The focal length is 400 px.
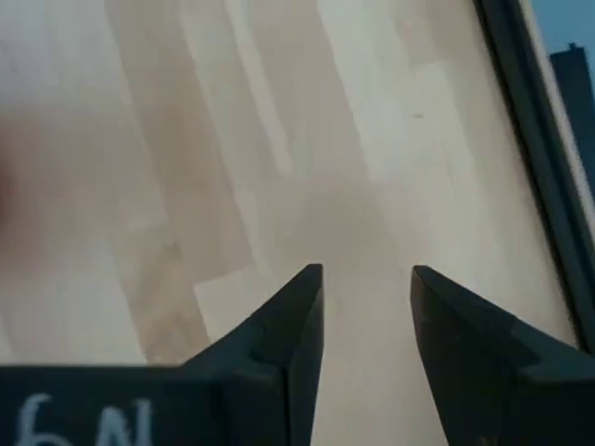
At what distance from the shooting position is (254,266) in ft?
0.914

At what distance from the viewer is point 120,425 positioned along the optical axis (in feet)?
0.119

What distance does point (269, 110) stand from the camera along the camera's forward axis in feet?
0.902

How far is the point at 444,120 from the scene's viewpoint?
266 millimetres

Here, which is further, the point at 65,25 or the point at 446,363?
the point at 65,25

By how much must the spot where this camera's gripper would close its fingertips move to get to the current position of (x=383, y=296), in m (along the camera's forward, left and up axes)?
(0.164, -0.043, -0.033)

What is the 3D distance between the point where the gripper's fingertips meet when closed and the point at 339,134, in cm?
18.2

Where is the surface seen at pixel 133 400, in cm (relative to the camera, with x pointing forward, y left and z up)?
(3.5, 1.4, -1.5)

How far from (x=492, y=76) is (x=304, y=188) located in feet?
0.491

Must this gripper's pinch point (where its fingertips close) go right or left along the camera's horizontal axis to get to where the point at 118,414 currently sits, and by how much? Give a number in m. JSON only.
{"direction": "left", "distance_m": 0.033}

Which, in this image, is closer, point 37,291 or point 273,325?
point 273,325

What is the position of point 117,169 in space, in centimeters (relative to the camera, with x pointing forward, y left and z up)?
(28.4, 12.5, 3.8)

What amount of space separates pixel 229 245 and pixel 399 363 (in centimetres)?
14.3

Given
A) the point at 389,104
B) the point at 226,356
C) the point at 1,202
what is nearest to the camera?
the point at 226,356

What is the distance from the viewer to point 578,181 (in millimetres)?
244

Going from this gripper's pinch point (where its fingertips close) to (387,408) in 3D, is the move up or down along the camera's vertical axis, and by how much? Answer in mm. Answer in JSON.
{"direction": "down", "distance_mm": 111}

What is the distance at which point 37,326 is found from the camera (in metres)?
0.291

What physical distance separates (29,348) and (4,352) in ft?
0.059

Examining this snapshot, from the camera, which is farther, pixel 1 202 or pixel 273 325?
pixel 1 202

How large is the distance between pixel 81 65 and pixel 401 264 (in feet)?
0.859

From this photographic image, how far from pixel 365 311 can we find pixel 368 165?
10.1 cm

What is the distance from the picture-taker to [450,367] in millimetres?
78

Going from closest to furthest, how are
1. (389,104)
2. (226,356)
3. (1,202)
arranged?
(226,356)
(389,104)
(1,202)

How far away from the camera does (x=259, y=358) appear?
2.48 inches

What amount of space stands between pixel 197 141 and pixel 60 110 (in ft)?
0.327

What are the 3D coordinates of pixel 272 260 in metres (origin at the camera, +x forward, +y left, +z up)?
(0.278, 0.017, -0.026)

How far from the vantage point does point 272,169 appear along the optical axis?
276mm
